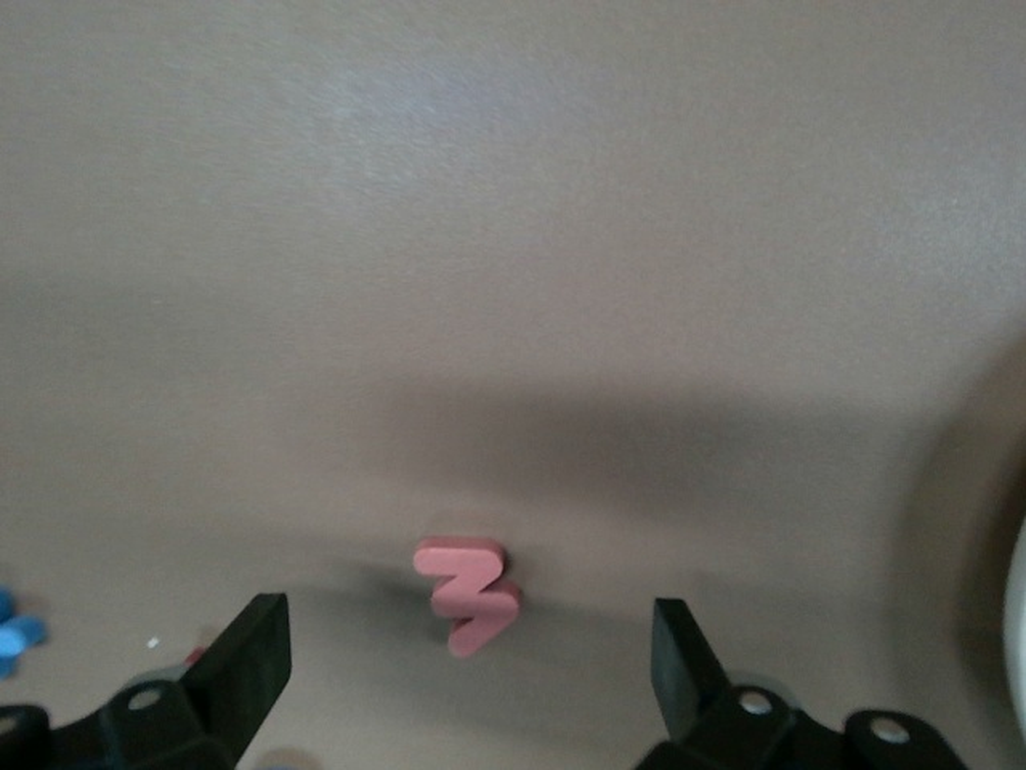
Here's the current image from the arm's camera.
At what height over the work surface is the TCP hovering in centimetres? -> about 2.2 centimeters
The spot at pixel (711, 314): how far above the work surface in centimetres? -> about 0.0 centimeters
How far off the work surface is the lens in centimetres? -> about 17.3 centimeters
